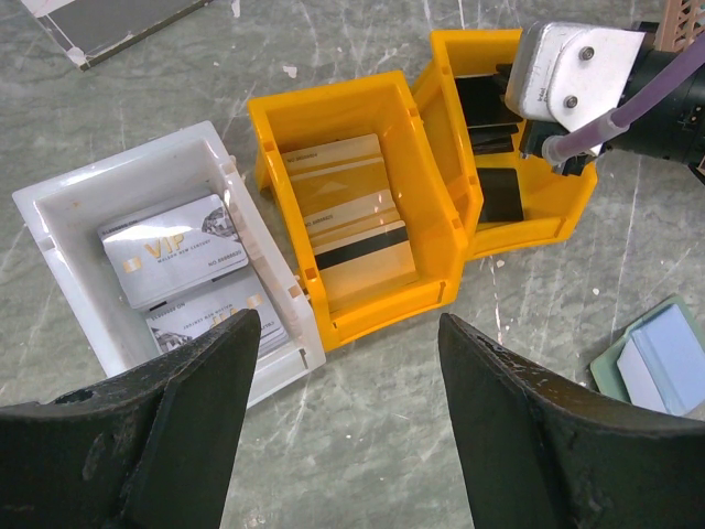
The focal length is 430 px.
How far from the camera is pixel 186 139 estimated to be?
0.885 ft

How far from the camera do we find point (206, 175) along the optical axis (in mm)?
317

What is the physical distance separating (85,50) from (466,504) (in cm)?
47.9

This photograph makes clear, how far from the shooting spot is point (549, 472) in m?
0.064

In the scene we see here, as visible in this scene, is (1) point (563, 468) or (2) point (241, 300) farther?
(2) point (241, 300)

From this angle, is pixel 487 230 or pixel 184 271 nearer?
pixel 184 271

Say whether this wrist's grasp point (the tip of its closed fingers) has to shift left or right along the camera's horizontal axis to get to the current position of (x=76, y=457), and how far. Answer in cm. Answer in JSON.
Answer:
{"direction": "left", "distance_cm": 3.5}

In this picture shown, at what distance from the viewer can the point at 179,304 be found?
319mm

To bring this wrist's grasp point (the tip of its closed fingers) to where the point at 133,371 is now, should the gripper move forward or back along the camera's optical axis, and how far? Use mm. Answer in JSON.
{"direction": "back", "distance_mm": 59}

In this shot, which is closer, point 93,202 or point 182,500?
point 182,500

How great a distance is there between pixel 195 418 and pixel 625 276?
18.78 inches

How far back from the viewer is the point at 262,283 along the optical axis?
0.337 meters

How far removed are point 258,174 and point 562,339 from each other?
320 mm

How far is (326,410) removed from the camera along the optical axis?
345 mm

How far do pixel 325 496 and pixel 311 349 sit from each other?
0.128 metres

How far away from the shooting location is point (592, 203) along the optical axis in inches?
17.63

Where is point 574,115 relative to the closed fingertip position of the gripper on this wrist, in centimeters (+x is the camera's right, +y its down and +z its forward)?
(10.2, -8.9, 4.9)

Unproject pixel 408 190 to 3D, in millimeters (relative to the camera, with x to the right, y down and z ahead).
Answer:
(46, -62, 349)

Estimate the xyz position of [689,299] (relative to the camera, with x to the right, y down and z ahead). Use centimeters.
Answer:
(36.7, 3.5, 46.3)

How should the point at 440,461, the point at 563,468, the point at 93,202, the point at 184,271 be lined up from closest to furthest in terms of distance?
the point at 563,468 < the point at 93,202 < the point at 184,271 < the point at 440,461

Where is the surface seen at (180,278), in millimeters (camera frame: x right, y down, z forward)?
(-122, 8, 306)

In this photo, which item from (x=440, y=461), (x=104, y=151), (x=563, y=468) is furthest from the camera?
(x=440, y=461)

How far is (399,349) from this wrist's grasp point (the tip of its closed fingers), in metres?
0.229

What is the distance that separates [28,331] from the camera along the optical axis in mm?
299

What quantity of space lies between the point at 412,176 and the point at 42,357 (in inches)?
11.78

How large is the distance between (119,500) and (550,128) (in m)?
0.221

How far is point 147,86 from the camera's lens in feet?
1.134
